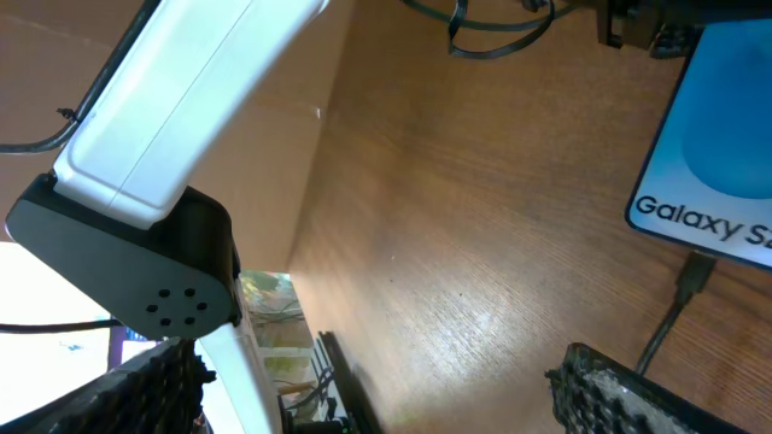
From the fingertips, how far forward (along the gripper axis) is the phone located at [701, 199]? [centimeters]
11.8cm

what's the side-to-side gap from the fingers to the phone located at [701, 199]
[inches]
Right 6.6in

